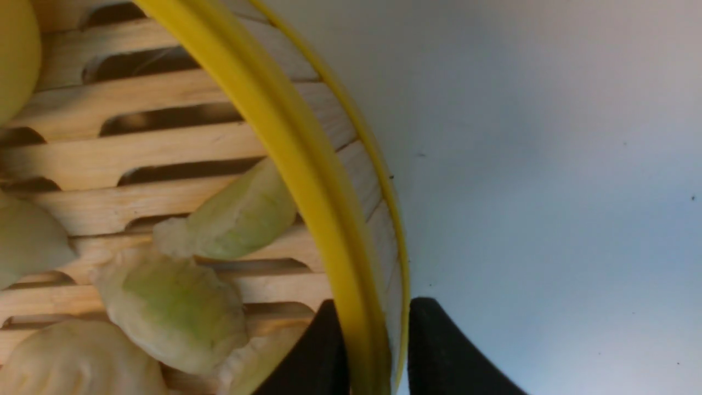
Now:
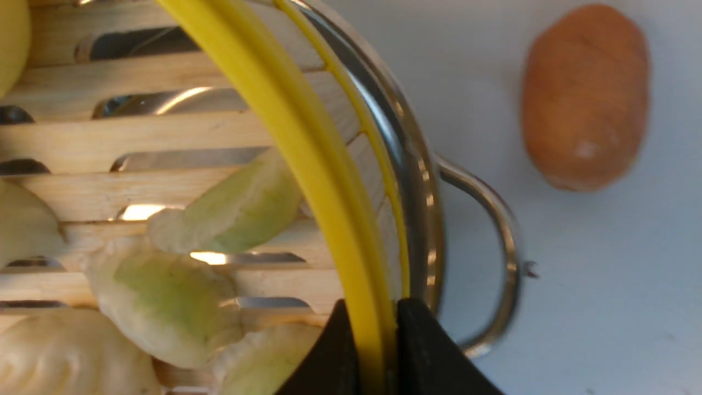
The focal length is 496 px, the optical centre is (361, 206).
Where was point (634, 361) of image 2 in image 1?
out of view
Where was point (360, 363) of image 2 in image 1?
on the gripper
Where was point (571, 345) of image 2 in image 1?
out of view
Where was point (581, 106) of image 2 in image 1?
out of view
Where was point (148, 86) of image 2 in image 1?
moved
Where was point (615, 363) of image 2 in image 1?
out of view
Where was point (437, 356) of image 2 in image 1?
on the gripper
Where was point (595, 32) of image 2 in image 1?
out of view
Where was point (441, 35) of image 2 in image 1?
out of view
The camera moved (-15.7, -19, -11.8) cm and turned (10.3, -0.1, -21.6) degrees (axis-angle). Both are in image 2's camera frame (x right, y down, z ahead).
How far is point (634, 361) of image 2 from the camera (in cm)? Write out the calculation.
Match in image 1: out of view, so can't triangulate
Estimated depth: about 27.1 cm
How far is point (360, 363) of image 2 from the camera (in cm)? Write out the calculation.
Match in image 1: it moves with the camera, so can't triangulate
Estimated depth: about 9.0 cm
